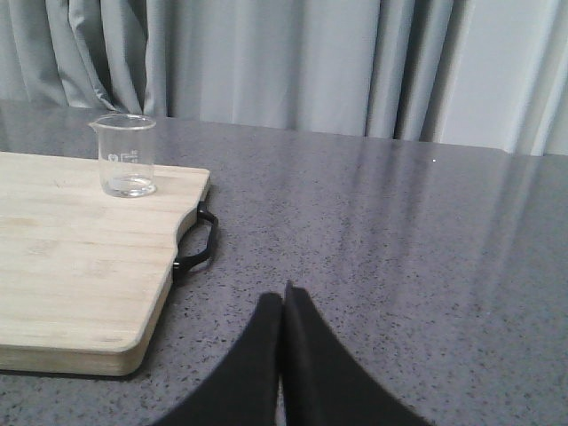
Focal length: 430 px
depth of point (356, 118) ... 75.1 cm
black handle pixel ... (198, 244)
